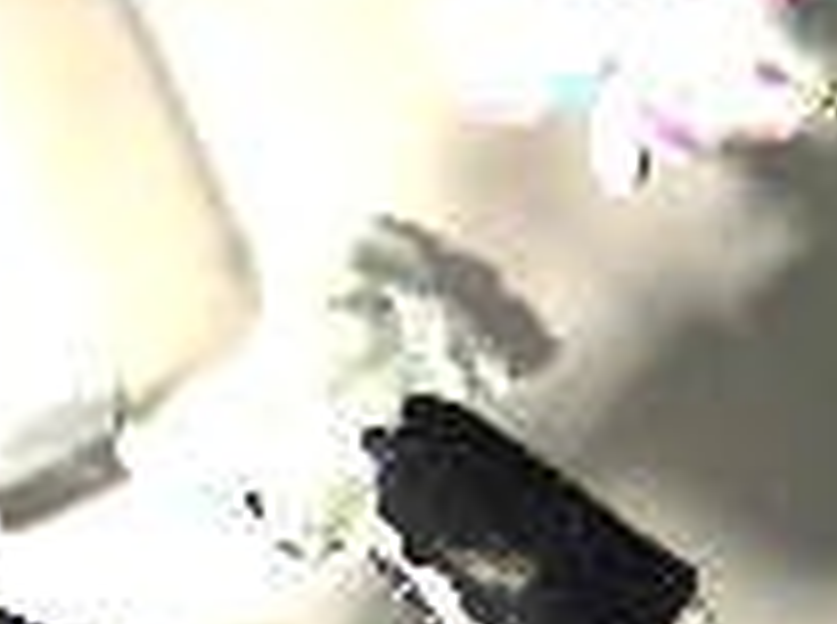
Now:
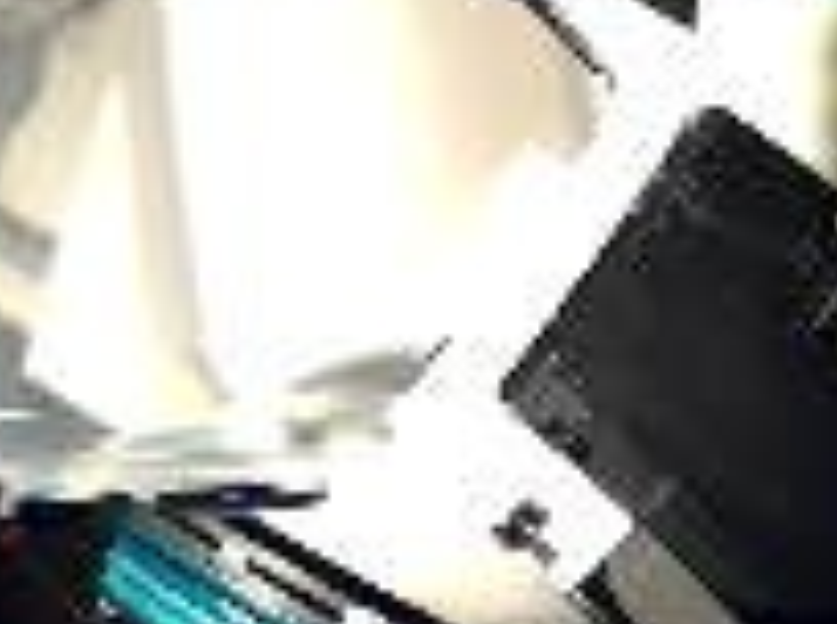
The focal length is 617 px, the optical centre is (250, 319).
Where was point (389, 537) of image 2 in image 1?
[126, 594]
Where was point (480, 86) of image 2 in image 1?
[62, 96]
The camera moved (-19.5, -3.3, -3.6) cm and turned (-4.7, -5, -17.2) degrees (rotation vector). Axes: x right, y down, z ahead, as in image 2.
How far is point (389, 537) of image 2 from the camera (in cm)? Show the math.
In image 1: (126, 594)
Lens distortion: too large to triangulate
Depth by eye: about 42.1 cm
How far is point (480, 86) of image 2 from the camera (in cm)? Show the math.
In image 1: (62, 96)
Lens distortion: too large to triangulate
Depth by eye: about 39.8 cm
